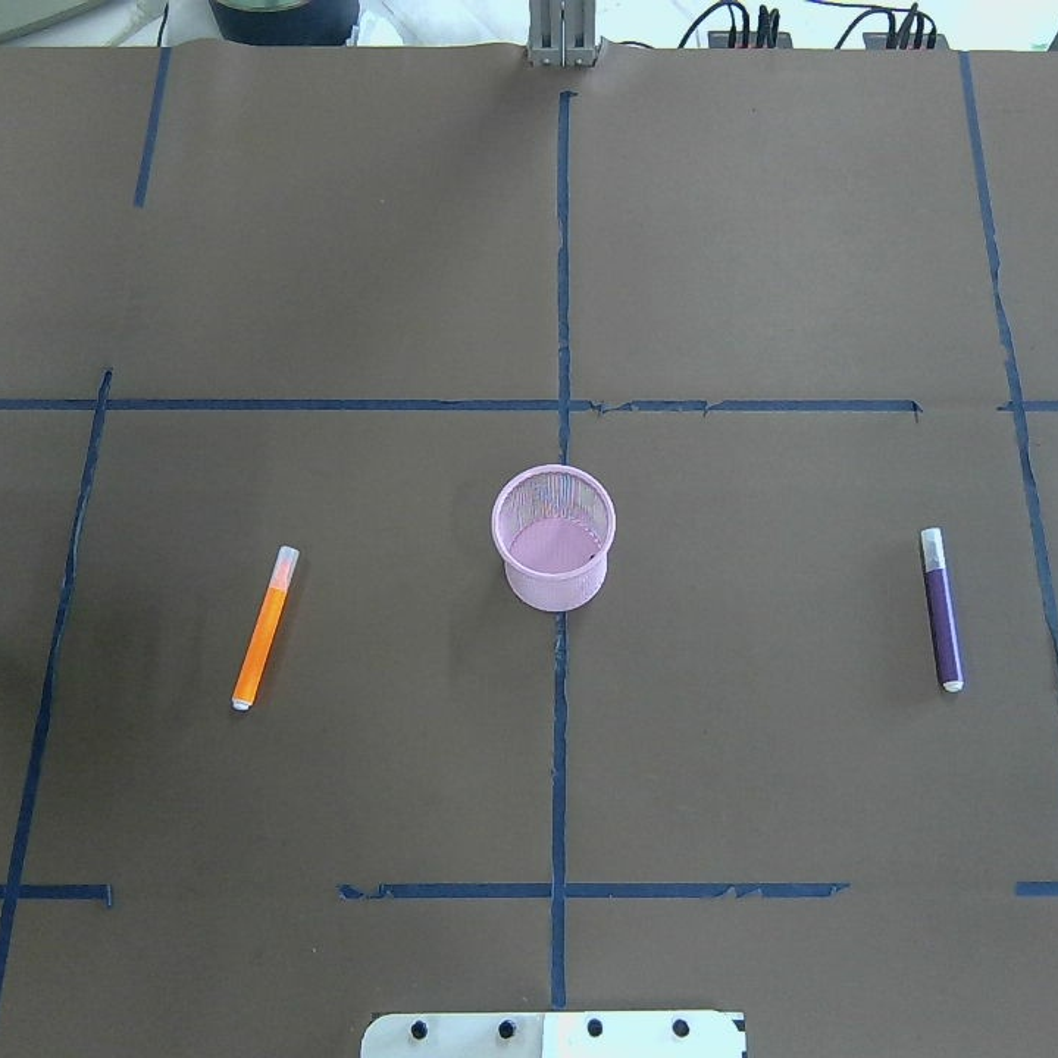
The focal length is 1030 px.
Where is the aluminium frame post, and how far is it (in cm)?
(562, 33), 98.9 cm
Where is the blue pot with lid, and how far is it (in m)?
(262, 22), 1.096 m
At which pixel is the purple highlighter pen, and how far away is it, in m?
(944, 625), 0.824 m
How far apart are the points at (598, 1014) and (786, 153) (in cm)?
77.7
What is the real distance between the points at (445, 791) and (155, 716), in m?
0.234
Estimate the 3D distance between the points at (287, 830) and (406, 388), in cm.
37.9
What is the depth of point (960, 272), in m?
0.952
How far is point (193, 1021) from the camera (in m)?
0.721
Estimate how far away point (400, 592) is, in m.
0.839
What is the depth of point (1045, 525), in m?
0.862
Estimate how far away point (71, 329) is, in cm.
92.8
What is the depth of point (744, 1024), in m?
0.724
